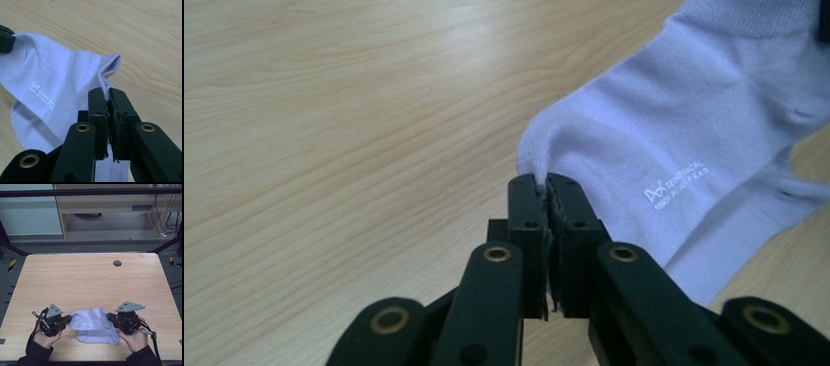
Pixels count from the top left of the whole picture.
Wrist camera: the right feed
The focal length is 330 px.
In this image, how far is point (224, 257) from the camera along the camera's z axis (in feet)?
0.548

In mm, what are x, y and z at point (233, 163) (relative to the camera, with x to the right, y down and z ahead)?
(-162, -11, 194)

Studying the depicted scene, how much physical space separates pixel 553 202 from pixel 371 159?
0.496 ft

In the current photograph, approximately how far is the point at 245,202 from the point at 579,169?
7.24 inches

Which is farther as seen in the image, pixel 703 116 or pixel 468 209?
pixel 468 209

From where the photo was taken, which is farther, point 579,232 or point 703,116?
point 703,116

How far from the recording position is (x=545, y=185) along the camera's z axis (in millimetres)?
104

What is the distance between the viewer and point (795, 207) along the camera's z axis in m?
0.210

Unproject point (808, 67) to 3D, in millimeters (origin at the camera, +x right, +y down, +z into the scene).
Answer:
(132, -51, 144)

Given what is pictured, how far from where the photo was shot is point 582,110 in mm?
136

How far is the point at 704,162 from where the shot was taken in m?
0.153

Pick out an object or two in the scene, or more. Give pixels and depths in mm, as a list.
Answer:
- sock (672,129): 151 mm

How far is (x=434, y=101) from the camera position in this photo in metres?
0.235

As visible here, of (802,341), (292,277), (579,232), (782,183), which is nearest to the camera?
(802,341)

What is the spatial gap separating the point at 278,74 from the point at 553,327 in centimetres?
25.0

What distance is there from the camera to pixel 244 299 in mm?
158

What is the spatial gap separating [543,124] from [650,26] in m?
0.250

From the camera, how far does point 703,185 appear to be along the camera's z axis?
0.151m
